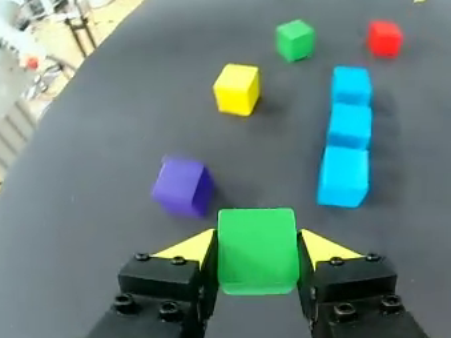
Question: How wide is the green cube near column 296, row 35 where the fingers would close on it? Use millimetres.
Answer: 38mm.

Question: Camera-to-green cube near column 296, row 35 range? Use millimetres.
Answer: 278mm.

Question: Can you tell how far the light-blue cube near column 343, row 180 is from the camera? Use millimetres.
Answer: 173mm.

